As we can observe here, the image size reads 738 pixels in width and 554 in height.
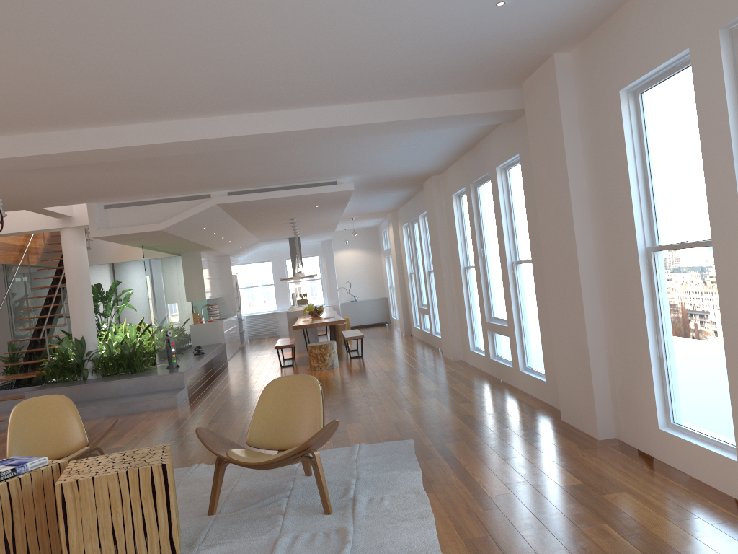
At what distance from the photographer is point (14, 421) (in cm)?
476

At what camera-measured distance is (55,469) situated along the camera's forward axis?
3606 millimetres

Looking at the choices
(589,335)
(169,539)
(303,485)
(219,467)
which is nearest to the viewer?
(169,539)

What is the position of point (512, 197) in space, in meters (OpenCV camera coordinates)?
(1.48, -0.82, 6.61)

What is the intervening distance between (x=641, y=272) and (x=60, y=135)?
443 cm

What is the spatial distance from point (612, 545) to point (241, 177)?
5.87 metres

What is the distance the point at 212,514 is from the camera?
155 inches

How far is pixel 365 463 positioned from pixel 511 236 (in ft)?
10.0

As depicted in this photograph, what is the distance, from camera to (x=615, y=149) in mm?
4132

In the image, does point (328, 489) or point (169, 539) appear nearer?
point (169, 539)

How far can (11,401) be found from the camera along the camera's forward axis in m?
8.50

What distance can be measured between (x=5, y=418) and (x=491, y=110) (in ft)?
22.5

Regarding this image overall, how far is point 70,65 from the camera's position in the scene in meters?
3.75

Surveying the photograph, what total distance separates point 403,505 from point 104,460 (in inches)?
67.7

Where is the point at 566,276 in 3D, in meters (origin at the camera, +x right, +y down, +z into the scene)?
(1.50, 0.00, 4.85)

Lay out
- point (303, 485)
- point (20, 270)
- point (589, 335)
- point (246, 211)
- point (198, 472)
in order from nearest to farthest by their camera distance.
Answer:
point (303, 485) < point (589, 335) < point (198, 472) < point (246, 211) < point (20, 270)

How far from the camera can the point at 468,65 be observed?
4.63 metres

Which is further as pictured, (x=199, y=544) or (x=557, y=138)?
(x=557, y=138)

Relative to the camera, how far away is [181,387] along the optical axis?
8.70 metres

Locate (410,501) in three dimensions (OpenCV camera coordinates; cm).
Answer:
(25, 134, 380)

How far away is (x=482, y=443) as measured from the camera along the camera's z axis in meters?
4.88

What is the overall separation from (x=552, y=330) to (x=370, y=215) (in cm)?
921
